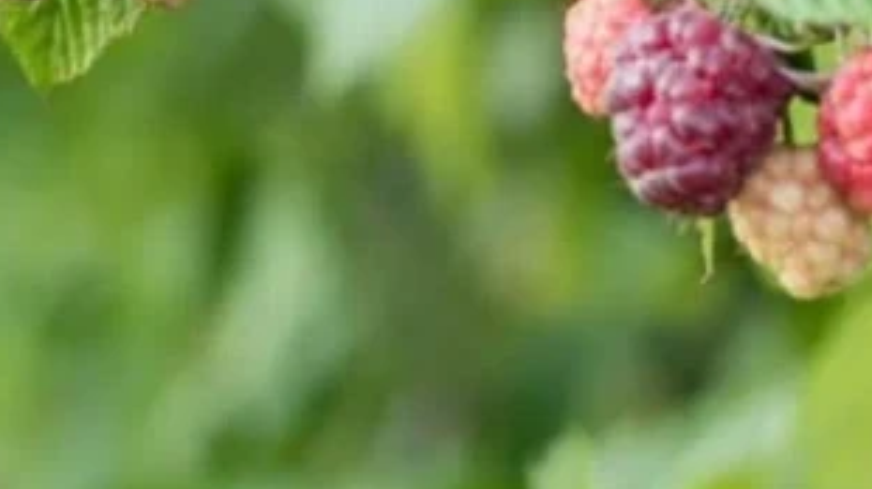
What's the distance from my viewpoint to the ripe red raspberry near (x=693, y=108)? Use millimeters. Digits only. 469
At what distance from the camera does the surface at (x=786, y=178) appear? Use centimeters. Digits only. 48.1
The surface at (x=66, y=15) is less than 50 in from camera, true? yes
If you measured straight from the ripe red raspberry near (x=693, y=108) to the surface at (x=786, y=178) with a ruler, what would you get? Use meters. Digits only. 0.017
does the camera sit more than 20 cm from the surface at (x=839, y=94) yes
